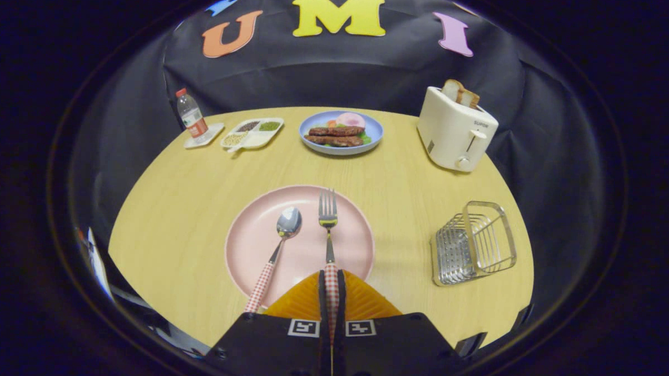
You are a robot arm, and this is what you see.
- range to the round pink plate at [252, 236]: 23.3 centimetres
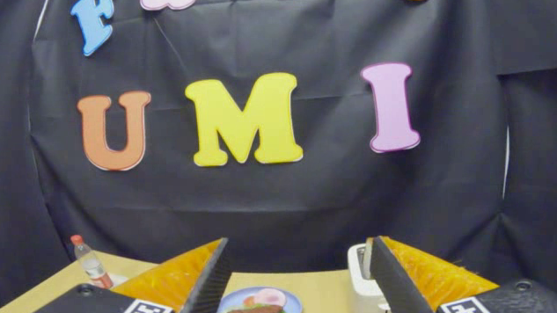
- range to pixel [487, 251]: 76.3 centimetres
